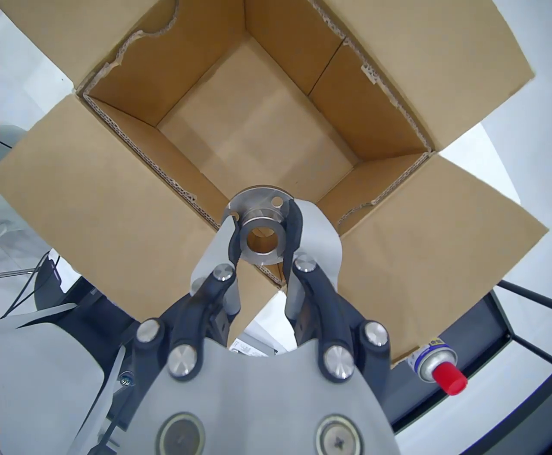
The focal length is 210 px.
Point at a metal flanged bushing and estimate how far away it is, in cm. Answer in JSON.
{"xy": [259, 209], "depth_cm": 12.9}
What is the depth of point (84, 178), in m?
0.196
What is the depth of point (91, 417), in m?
0.283
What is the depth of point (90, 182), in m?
0.197
